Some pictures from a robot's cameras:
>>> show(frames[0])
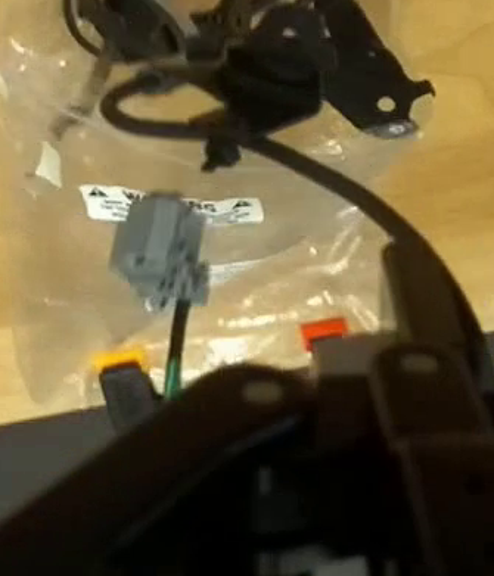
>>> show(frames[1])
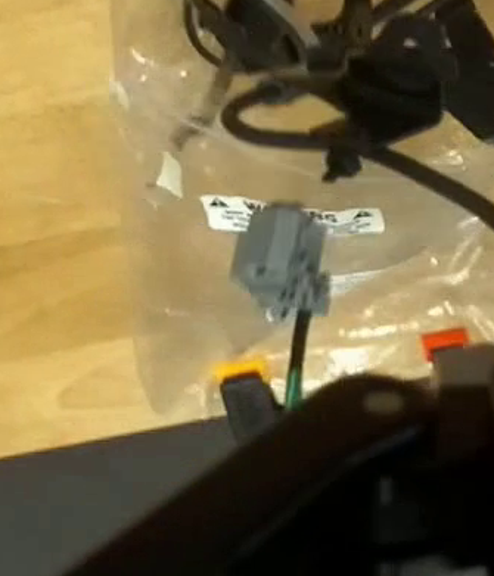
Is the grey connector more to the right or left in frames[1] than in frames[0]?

Right.

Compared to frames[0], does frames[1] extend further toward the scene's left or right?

Left.

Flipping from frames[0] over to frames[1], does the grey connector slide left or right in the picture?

Right.

